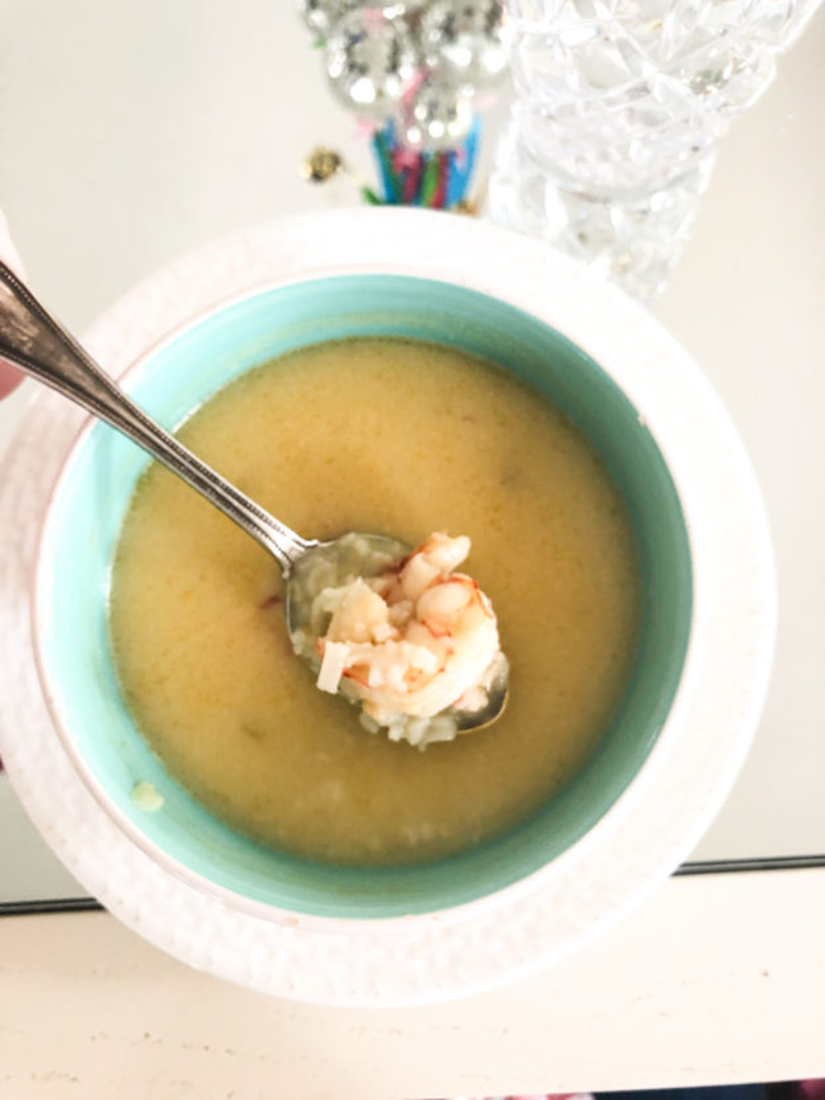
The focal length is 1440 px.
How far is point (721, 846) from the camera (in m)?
0.361
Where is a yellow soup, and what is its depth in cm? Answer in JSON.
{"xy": [405, 489], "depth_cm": 33.2}
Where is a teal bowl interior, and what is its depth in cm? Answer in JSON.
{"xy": [122, 471], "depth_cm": 32.2}
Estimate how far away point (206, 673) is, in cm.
32.6
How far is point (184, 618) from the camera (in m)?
0.328
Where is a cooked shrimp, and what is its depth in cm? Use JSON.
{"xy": [411, 639], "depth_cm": 30.0}
